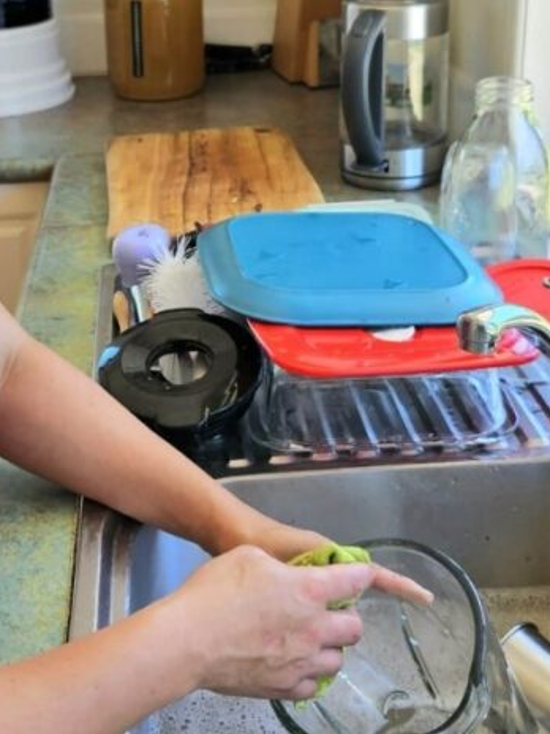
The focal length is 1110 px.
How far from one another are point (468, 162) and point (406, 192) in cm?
27

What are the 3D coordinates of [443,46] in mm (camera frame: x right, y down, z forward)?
(226, -426, 1454)

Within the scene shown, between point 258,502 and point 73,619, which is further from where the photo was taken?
point 258,502

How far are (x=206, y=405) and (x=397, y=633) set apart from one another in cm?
23

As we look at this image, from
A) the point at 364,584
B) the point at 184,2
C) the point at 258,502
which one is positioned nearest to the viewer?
the point at 364,584

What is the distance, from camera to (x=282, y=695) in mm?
663

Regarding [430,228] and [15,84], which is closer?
[430,228]

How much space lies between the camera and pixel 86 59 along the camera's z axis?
2101mm

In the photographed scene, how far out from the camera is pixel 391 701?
82 centimetres

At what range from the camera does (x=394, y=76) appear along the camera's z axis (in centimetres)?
147

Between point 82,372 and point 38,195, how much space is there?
0.81 metres

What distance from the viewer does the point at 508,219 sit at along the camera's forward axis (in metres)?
1.23

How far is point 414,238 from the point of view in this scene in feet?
3.43

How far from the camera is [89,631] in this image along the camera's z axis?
73 cm

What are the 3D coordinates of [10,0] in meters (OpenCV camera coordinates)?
(-0.46, -0.64, 1.86)

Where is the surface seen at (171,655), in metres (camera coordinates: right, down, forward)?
(-0.05, 0.15, 0.61)

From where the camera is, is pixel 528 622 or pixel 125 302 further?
pixel 125 302

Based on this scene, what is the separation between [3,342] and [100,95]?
125cm

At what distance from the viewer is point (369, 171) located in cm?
150

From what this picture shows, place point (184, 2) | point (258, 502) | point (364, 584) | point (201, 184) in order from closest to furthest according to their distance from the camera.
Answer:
point (364, 584), point (258, 502), point (201, 184), point (184, 2)

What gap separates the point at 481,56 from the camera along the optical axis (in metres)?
1.48

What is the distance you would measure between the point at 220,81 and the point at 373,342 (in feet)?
4.16

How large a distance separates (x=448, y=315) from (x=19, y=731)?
0.50 m
